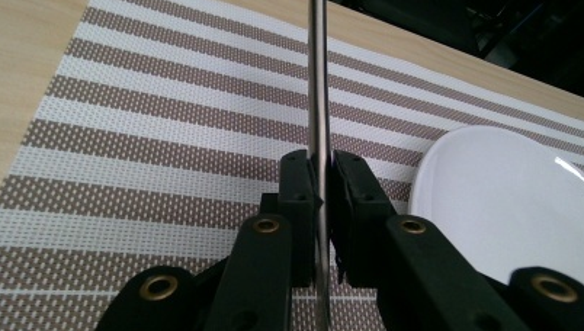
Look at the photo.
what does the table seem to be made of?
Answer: it looks like light-coloured wood.
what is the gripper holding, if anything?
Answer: a thin, shiny metal rod or handle
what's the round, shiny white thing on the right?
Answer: a plate
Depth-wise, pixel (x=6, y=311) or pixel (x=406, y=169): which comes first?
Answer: That would be pixel (x=6, y=311).
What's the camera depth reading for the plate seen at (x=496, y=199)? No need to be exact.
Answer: Somewhere near 175 mm.
